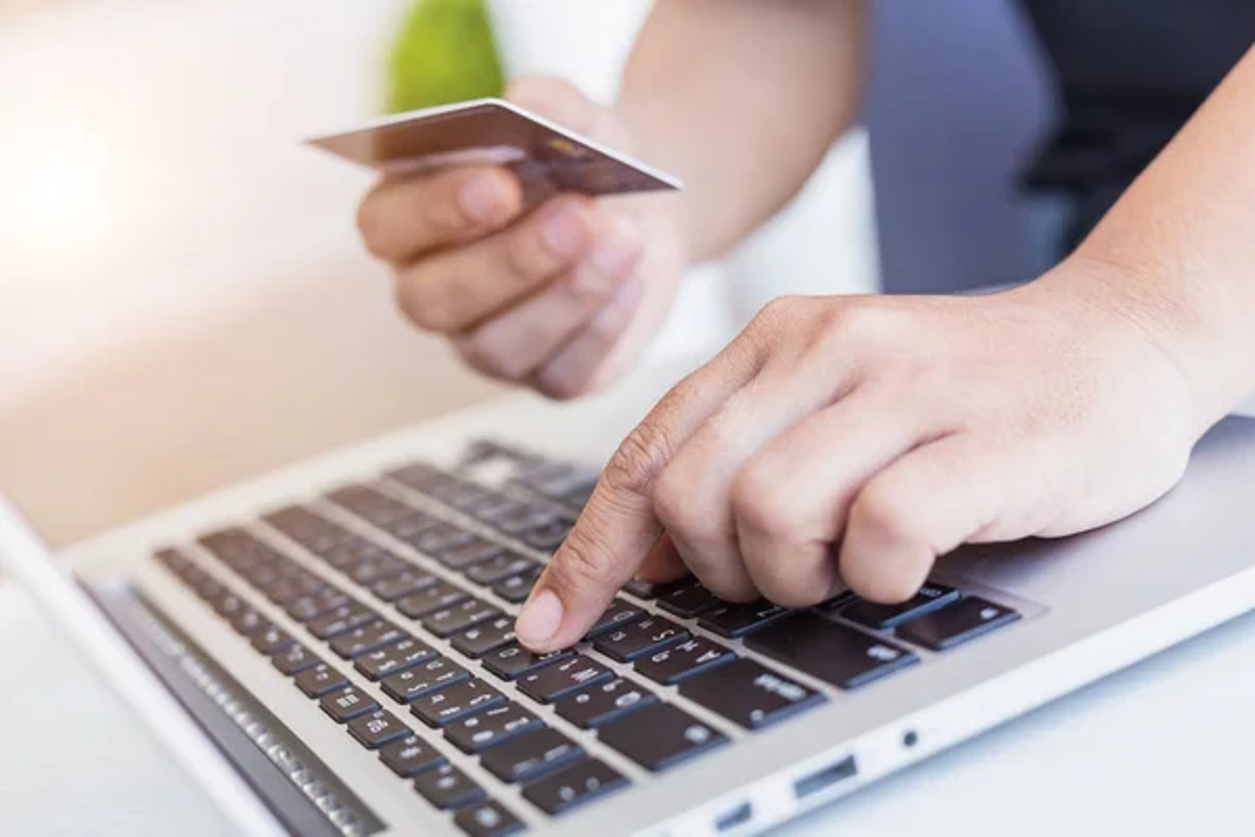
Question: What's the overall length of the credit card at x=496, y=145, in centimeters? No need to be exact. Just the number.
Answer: 8

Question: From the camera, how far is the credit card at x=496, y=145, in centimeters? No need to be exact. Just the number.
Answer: 48

